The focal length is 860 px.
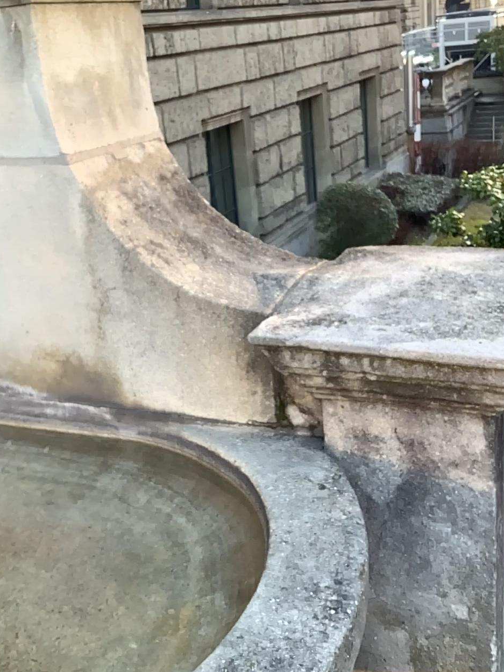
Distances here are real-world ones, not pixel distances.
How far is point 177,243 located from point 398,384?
616 mm

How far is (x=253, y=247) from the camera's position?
6.62ft

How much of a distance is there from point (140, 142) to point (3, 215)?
356mm

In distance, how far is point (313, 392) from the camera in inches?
64.9

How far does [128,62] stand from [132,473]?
0.94m

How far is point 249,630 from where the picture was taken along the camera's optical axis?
1.22 m

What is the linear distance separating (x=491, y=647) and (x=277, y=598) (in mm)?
711

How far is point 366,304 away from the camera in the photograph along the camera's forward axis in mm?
1630

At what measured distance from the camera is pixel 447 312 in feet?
5.11

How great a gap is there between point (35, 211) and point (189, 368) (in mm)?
467

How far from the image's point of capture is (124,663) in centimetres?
123

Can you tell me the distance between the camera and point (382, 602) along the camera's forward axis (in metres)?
1.78

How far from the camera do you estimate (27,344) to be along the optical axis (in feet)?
6.46

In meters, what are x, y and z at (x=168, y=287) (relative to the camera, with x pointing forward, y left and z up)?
(1.75, 0.17, 0.10)

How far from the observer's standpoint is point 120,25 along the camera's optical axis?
1.90 meters

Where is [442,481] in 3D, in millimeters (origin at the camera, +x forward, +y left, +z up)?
(1619, -355, -270)

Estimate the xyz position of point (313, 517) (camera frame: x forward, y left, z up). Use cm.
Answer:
(145, -10, -30)

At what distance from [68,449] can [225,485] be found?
47cm
